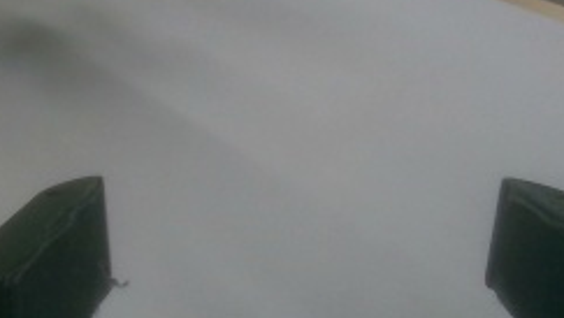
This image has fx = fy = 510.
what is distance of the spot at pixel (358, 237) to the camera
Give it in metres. 0.202 m
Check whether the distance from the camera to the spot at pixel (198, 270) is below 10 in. yes
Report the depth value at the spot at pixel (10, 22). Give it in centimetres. 31.7 cm
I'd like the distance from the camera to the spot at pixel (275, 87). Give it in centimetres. 28.1 cm
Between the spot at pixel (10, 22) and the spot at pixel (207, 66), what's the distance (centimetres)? 13.8 cm
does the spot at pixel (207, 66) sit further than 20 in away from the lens no
